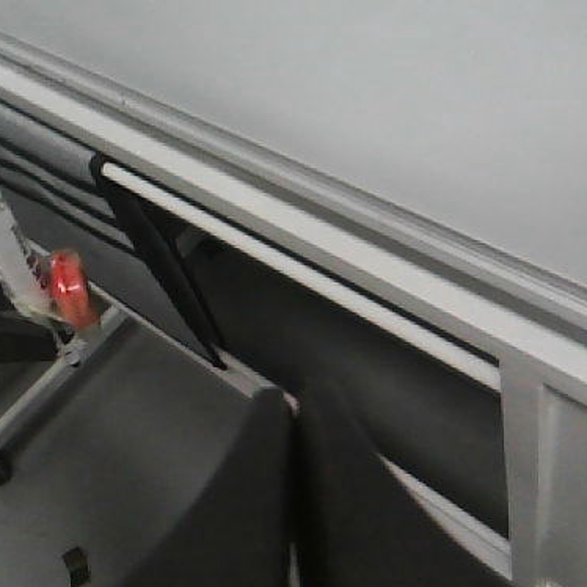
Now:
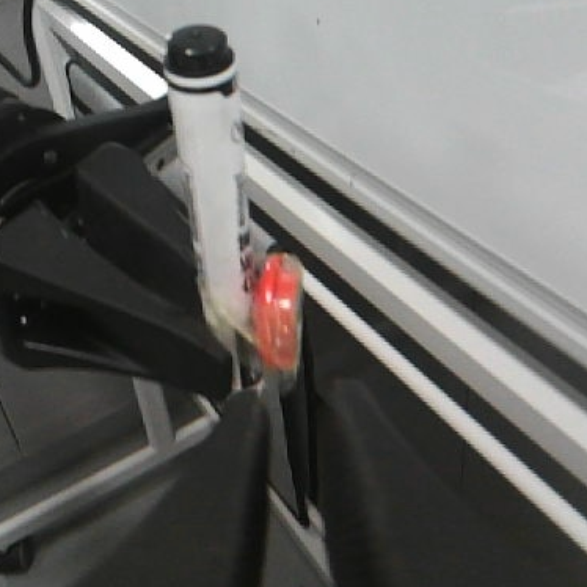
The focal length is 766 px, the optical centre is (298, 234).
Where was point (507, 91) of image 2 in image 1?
[203, 9]
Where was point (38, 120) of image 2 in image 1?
moved
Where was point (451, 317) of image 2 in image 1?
[246, 194]
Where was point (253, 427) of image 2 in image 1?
on the gripper
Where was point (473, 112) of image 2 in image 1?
[186, 29]
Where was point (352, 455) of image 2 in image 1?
on the gripper
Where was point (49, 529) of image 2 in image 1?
[15, 439]
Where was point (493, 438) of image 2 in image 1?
[314, 276]
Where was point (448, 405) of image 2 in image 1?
[273, 260]
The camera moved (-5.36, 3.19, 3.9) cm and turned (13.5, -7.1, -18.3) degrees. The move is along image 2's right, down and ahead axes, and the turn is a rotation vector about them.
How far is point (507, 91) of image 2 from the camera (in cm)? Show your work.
Match in image 1: (203, 9)
Lens distortion: small
With the camera's turn undone = (203, 9) rotated by (-13.5, 7.1, 18.3) degrees = (343, 191)
Disparity in x = 343 - 507 = -164 px
Pixels from centre = 343 - 298 = 45 px
Depth = (focal length * move right - pixels from centre * move ahead) / disparity = (766 * (-5.36) - 45 * 3.9) / (-164) = (-4105.76 - 175.5) / (-164) = -4281.26 / (-164) = 26.1 cm
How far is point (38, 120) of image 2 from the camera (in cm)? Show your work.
Match in image 1: it moved, so can't triangulate
Estimated depth ≈ 22.9 cm
